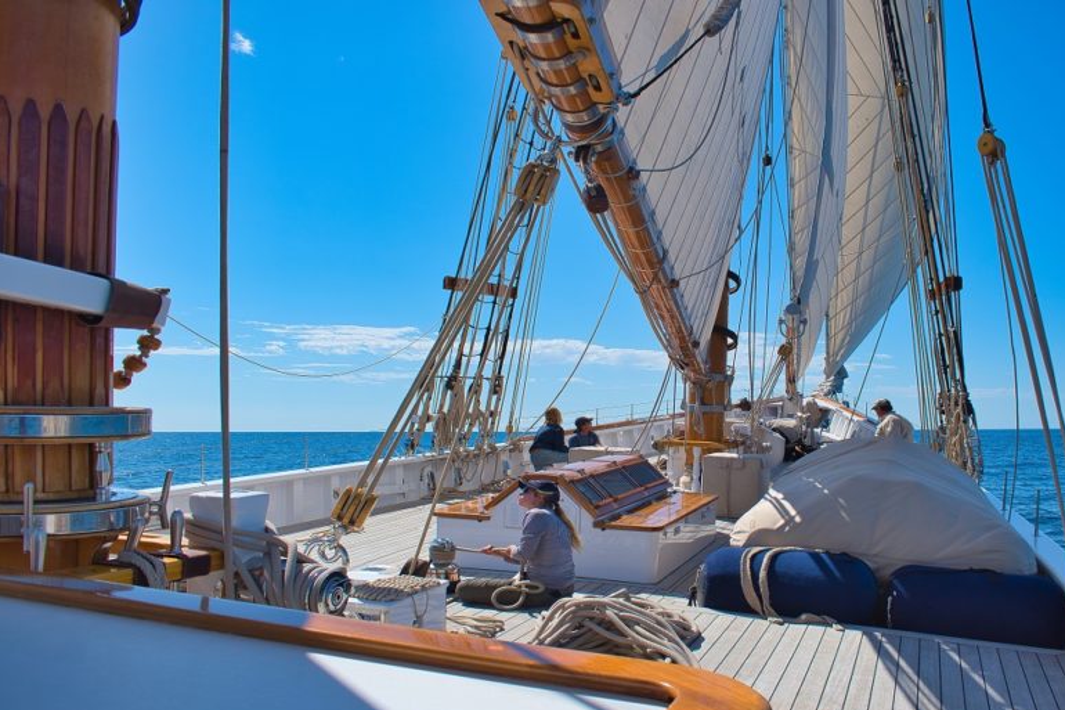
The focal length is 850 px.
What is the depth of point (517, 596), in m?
4.883
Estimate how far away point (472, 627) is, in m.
4.352
